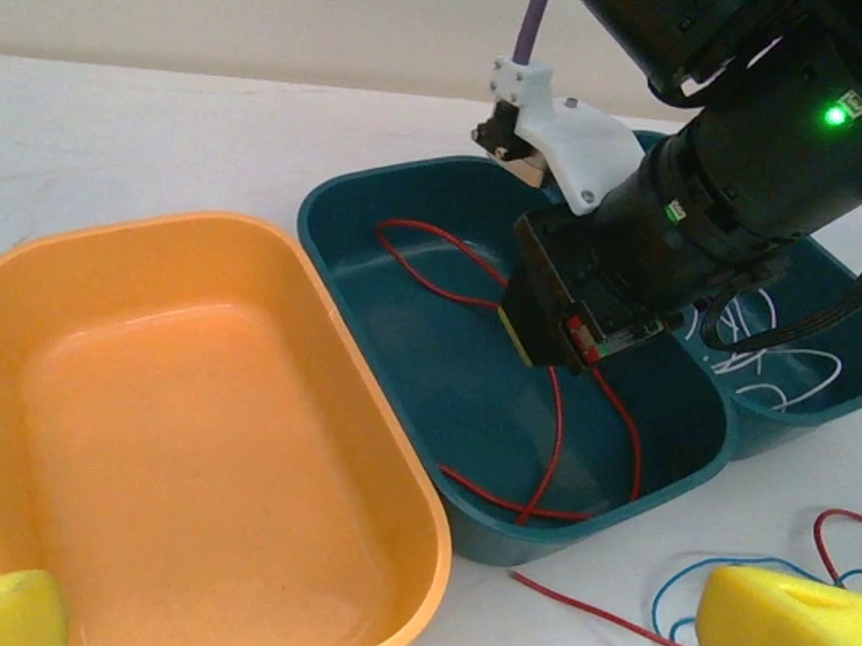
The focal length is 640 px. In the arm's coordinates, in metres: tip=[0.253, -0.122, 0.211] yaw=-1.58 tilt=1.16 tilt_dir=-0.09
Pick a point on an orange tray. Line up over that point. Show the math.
Orange tray: at (176, 464)
Going straight down, the gripper lands: below the picture
Offset right in the picture ≈ -0.067 m
Offset up in the picture ≈ 0.132 m
Picture right, in the arm's axes = (cos(yaw), sin(yaw)) = (cos(-1.58), sin(-1.58)) = (-0.009, -1.000)
Picture up, in the arm's axes = (-sin(yaw), cos(yaw)) = (1.000, -0.009)
Move = offset right · picture right + offset up · picture up = -0.067 · (-0.009, -1.000) + 0.132 · (1.000, -0.009) = (0.133, 0.066) m
Goal = tip + move = (0.253, -0.122) + (0.133, 0.066) = (0.386, -0.056) m
Length of the move = √(0.133² + 0.066²) = 0.148 m
Already lined up (within 0.02 m)? 0.148 ≥ 0.02, so no
